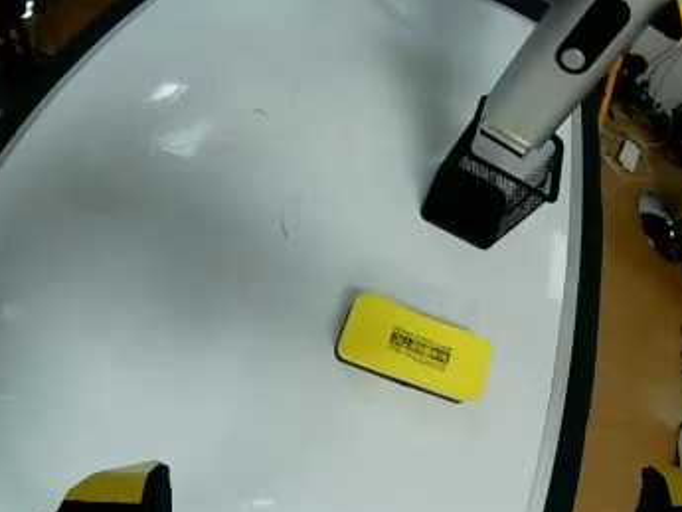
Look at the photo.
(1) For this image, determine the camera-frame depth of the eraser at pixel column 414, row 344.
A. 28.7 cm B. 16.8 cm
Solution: A
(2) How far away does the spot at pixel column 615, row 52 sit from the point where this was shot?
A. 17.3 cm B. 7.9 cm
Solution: A
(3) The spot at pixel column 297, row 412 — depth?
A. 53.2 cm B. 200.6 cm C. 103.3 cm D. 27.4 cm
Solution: D
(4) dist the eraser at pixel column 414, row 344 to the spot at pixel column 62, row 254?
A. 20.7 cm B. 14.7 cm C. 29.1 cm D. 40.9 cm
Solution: C
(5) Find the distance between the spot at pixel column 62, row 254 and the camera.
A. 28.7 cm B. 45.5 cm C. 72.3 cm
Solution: A
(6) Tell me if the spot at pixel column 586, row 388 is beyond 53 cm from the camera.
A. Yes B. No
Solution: B
